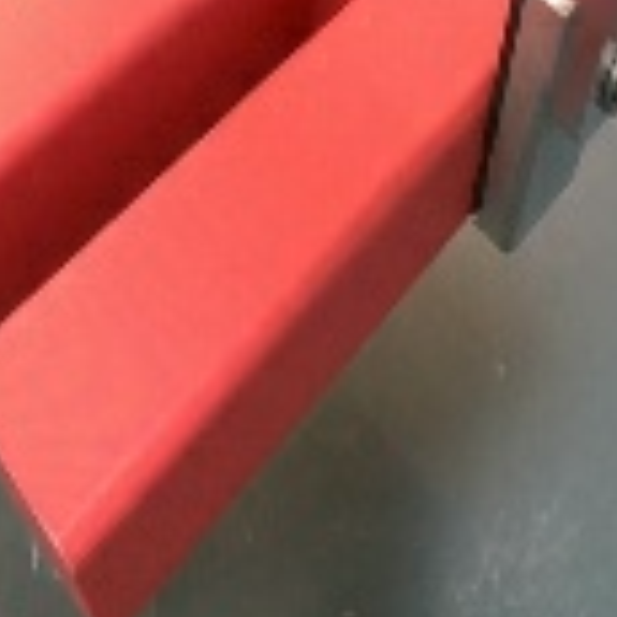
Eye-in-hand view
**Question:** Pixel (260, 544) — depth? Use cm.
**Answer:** 21.5 centimetres

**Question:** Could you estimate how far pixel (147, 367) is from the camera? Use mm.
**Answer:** 101 millimetres

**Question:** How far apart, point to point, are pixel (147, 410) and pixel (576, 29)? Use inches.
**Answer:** 2.5 inches

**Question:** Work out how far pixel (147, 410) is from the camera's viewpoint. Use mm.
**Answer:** 98 millimetres

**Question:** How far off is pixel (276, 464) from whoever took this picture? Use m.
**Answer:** 0.223 metres

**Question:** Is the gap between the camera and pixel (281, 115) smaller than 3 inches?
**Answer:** no

